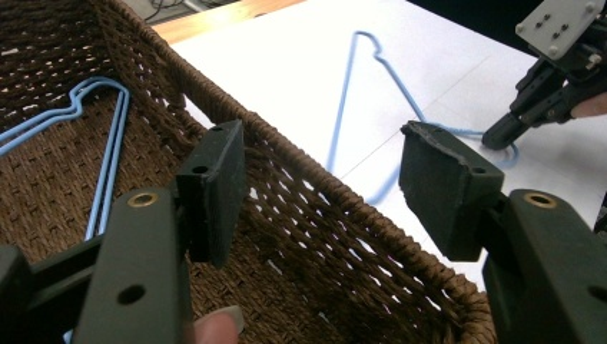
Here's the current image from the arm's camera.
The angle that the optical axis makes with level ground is 50 deg.
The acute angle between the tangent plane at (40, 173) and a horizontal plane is 1 deg.
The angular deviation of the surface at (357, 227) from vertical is 6 deg.
